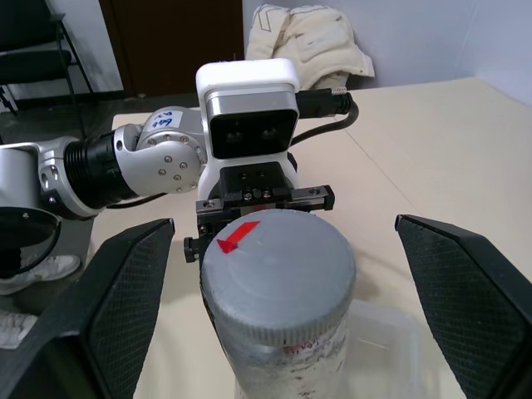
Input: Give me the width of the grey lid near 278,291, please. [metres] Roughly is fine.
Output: roughly 0.04 metres
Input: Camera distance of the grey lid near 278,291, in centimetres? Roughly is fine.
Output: Estimated at 8 centimetres.
